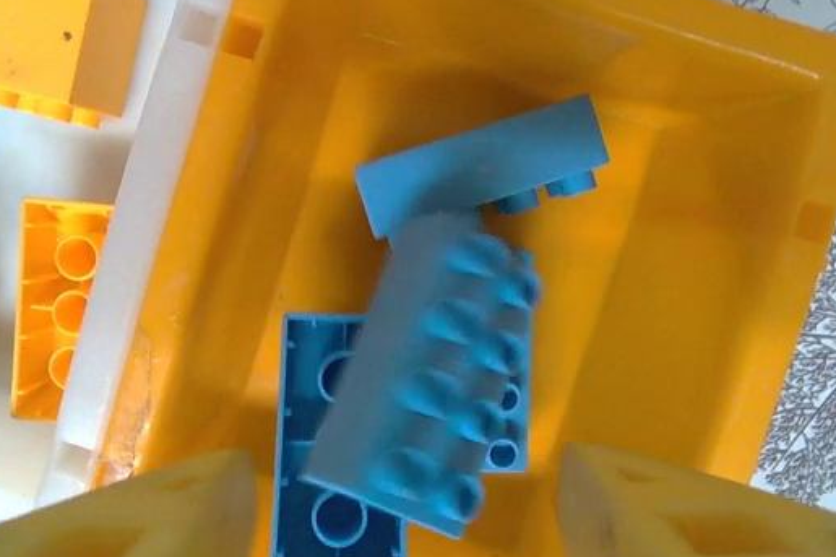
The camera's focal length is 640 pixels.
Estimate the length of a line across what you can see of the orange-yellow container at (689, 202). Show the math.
Actual size ≈ 12.5 cm
Opposite edges: (173, 204), (773, 400)
Size in the image = sqrt((773 - 173)^2 + (400 - 204)^2) = 631 px
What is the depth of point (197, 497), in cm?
7.5
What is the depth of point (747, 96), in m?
0.14
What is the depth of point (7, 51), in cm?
16.5
